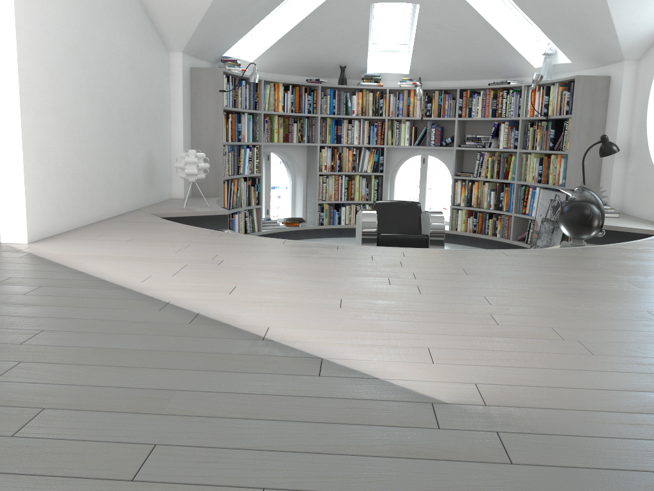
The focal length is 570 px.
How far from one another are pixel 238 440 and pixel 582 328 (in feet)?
4.58

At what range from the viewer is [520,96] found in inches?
266

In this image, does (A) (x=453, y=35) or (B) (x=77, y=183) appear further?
(A) (x=453, y=35)

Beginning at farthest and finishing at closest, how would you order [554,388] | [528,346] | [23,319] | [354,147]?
[354,147] → [23,319] → [528,346] → [554,388]

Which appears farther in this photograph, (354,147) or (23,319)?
(354,147)

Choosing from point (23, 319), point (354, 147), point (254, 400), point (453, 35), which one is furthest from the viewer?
point (354, 147)

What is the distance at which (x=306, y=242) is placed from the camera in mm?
3605

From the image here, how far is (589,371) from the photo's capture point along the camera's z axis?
5.47ft

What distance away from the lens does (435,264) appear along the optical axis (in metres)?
3.07

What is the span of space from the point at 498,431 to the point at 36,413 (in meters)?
1.08

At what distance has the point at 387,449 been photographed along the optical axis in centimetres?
122

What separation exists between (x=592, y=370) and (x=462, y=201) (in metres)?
5.92

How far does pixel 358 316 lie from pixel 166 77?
4.29 m

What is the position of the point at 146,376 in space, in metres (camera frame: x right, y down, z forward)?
(-0.50, 0.41, 1.56)

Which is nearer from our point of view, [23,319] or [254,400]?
[254,400]

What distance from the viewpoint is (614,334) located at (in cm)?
200

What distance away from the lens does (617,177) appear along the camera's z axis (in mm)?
5634

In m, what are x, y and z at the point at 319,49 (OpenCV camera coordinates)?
(-0.09, -2.27, 7.20)

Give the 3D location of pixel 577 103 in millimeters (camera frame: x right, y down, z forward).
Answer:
(2562, -1276, 5801)

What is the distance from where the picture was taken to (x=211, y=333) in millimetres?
1906

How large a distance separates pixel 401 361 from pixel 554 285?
4.25ft

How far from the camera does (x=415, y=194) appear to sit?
31.9m

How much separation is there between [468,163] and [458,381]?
642 centimetres
